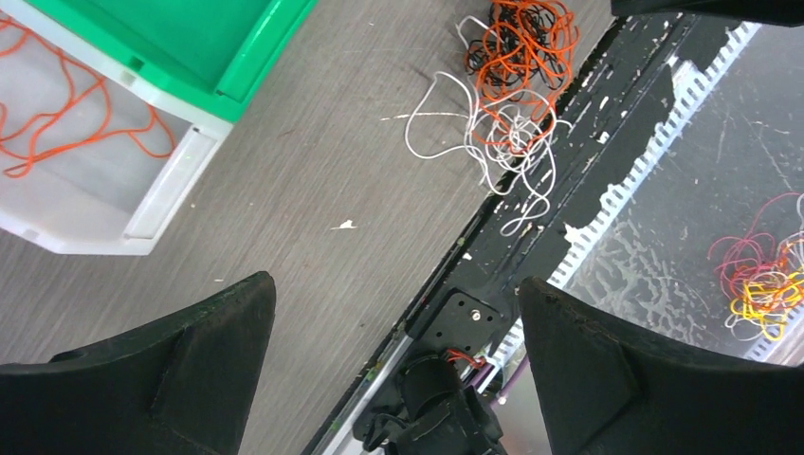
forward reach from the fingertips to the white plastic bin located at [96, 199] - 13.2 centimetres
the white plastic bin located at [96, 199] left/right of gripper - left
gripper advance to level with the green plastic bin located at [202, 46] - 20.9 centimetres
lateral move to align with the green plastic bin located at [202, 46] - 14.2 centimetres left
